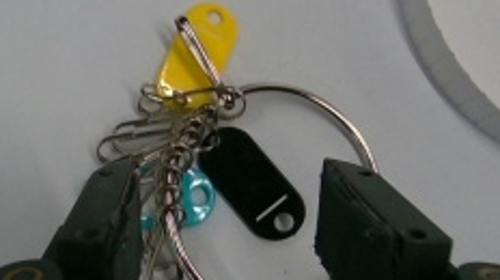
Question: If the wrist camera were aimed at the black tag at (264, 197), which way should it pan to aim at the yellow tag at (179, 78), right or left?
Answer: Left

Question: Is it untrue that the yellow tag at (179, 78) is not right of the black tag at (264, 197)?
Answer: No

